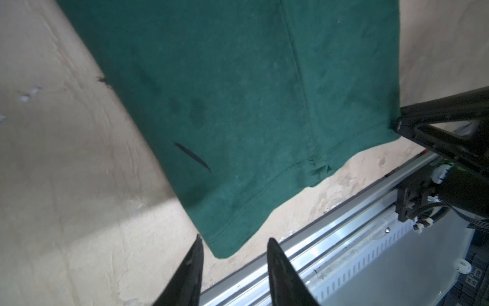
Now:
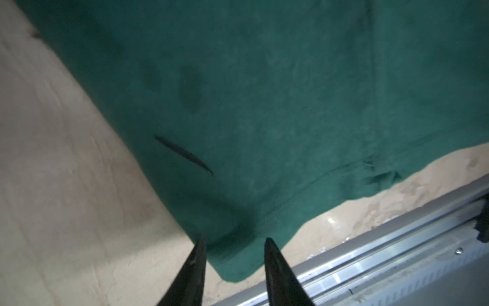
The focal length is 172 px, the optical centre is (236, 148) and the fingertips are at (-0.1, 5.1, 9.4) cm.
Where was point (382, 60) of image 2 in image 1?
[312, 96]
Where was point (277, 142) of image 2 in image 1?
[252, 147]
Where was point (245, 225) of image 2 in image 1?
[233, 209]
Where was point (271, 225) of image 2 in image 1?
[251, 209]
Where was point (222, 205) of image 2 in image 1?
[216, 195]
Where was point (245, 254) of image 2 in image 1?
[233, 232]
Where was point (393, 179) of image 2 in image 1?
[327, 170]
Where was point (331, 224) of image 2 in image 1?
[294, 210]
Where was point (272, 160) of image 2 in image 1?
[249, 160]
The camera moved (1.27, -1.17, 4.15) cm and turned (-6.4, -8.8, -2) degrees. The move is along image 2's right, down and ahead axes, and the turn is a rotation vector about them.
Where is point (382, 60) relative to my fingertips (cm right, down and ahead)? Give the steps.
Same point in image 1: (312, 96)
Lens distortion: small
Corrected for the turn = (312, 96) rotated by (6.4, 8.8, 2) degrees = (353, 72)
Disparity in x = 353 − 382 = -29 px
Pixels from centre = 353 − 236 = 117 px
Depth = (focal length × move right − pixels from centre × move ahead) ÷ disparity = (172 × 1.27 − 117 × 4.15) ÷ (-29) = (218.44 − 485.55) ÷ (-29) = -267.11 ÷ (-29) = 9.2 cm
Right of the camera ≈ 7.9 cm
Down from the camera ≈ -4.4 cm
Offset = (right, down, depth) − fingertips = (7.9, -4.4, 9.2) − (-0.1, 5.1, 9.4) = (8.0, -9.5, -0.2) cm
Would closing now pinch that exact spot? no
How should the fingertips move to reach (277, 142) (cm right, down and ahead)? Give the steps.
Same point in image 1: (252, 147)
Lens distortion: small, but non-square pixels can throw off triangulation
Estimated depth ≈ 9.2 cm
Right of the camera = (x − centre x) × depth ÷ focal length = (277 − 236) × 9.2 ÷ 172 = 2.2 cm
Down from the camera = (y − centre y) × depth ÷ focal length = (142 − 148) × 9.2 ÷ 172 = -0.3 cm
Offset = (right, down, depth) − fingertips = (2.2, -0.3, 9.2) − (-0.1, 5.1, 9.4) = (2.3, -5.4, -0.2) cm
Would closing now pinch that exact spot? no
